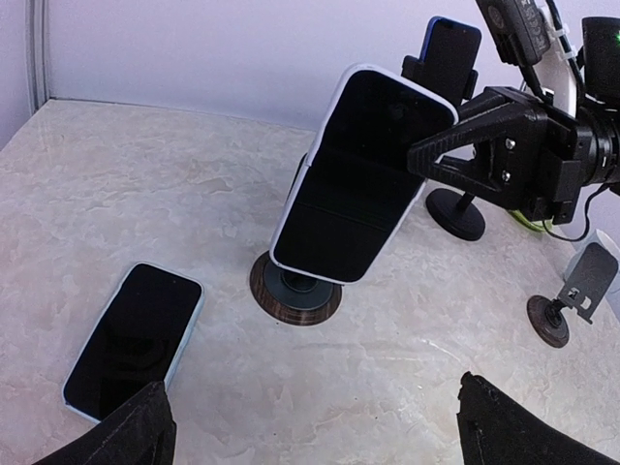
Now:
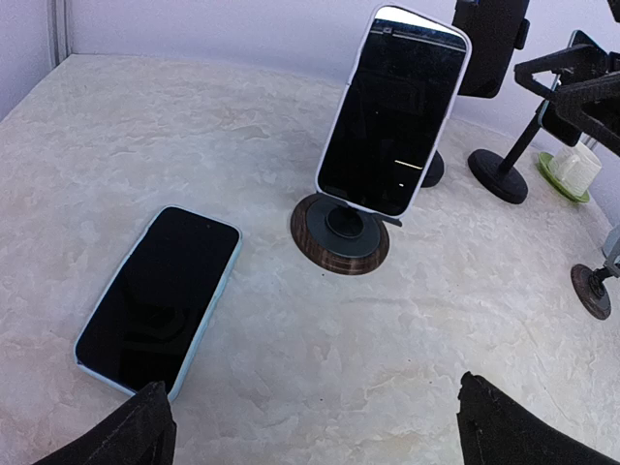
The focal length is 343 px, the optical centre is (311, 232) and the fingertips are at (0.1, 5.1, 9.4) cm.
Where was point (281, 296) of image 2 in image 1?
[239, 344]
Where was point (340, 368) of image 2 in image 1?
[292, 407]
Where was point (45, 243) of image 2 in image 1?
[31, 295]
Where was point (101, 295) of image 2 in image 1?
[83, 344]
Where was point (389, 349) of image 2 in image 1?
[338, 389]
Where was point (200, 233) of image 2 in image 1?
[167, 289]
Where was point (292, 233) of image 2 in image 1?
[250, 286]
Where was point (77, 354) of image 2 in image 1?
[64, 395]
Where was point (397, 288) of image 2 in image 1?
[347, 333]
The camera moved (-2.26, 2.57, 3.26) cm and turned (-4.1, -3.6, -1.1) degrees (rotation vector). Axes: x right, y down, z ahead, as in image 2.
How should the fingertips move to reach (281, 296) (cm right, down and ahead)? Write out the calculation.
Same point in image 1: (239, 344)
Lens distortion: too large to triangulate
Estimated depth ~ 25.5 cm
Right of the camera = (x - centre x) * depth / focal length = (281 - 311) * 25.5 / 343 = -2.2 cm
Down from the camera = (y - centre y) * depth / focal length = (296 - 232) * 25.5 / 343 = 4.8 cm
Offset = (right, down, depth) - fingertips = (-2.2, 4.8, 25.5) - (0.1, 5.1, 9.4) = (-2.3, -0.3, 16.1) cm
Between the fingers? no
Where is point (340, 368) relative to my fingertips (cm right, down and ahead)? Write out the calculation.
Same point in image 1: (292, 407)
Lens distortion: too large to triangulate
Estimated depth ~ 22.9 cm
Right of the camera ~ 2.1 cm
Down from the camera ~ 9.6 cm
Offset = (right, down, depth) - fingertips = (2.1, 9.6, 22.9) - (0.1, 5.1, 9.4) = (2.0, 4.5, 13.5) cm
Between the fingers? no
